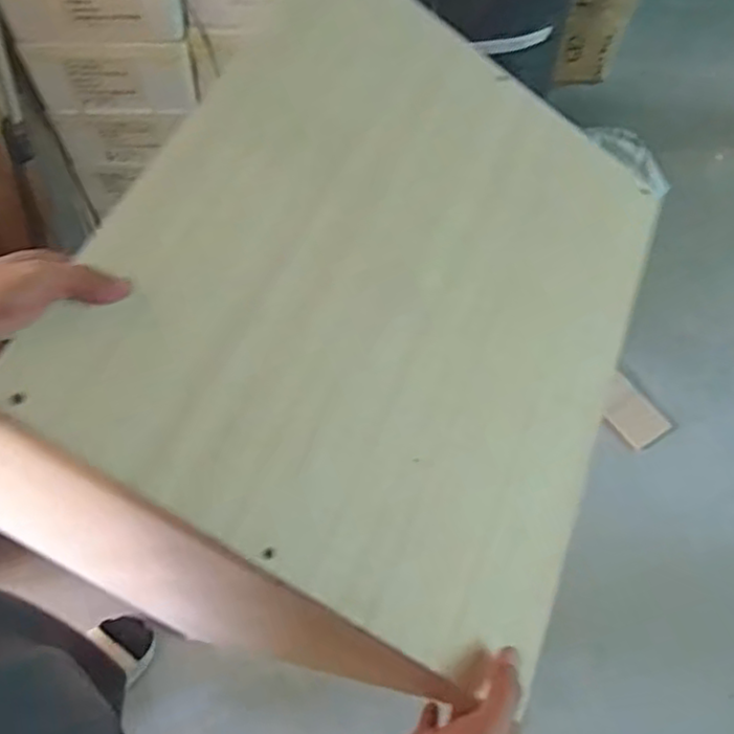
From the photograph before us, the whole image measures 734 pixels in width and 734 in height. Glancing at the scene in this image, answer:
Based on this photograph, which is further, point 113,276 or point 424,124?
point 424,124

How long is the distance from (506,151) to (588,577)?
1.115 metres

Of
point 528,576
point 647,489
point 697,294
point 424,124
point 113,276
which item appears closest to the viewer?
point 113,276

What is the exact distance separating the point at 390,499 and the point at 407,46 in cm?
45.6

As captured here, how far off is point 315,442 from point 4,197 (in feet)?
3.663

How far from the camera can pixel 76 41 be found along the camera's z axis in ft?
3.928

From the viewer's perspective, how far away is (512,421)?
2.114 ft

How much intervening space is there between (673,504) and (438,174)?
1.177 metres

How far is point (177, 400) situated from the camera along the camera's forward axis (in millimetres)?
499

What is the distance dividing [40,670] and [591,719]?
130.4 cm

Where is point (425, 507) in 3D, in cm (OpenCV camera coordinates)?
(4.4, 11.0, 57.2)

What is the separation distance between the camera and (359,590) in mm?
520

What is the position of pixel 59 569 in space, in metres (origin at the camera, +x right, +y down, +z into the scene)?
(-0.576, 0.377, 1.285)

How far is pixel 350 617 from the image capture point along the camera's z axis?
1.674ft

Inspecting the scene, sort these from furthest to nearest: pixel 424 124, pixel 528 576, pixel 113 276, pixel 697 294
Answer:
pixel 697 294 → pixel 424 124 → pixel 528 576 → pixel 113 276

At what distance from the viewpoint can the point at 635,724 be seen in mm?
1456

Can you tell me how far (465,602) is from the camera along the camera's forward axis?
563mm

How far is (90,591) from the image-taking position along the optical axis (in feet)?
4.318

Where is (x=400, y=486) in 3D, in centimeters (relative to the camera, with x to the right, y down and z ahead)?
(2.4, 9.3, 56.6)

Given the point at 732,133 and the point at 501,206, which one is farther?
the point at 732,133

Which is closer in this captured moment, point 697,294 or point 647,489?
point 647,489

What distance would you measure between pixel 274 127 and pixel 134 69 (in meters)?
0.878

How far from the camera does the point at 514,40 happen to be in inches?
54.48
